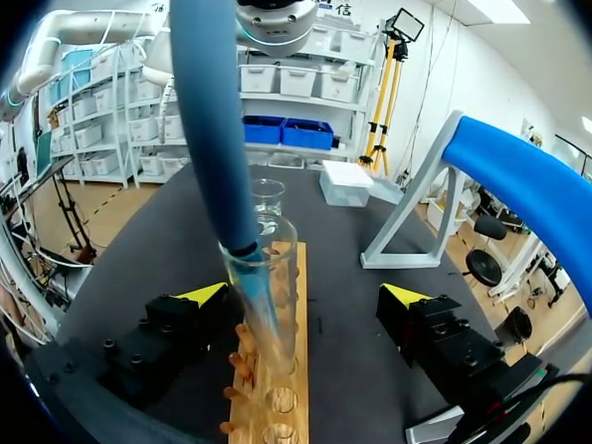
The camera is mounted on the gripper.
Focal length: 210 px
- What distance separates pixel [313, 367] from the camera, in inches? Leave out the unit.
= 7.6
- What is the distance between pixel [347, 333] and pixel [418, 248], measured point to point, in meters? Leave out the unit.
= 0.256
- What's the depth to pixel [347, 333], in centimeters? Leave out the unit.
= 23.4
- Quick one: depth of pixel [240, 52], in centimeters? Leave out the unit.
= 127.4
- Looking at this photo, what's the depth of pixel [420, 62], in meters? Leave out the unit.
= 1.529
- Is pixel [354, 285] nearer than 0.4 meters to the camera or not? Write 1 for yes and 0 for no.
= 1
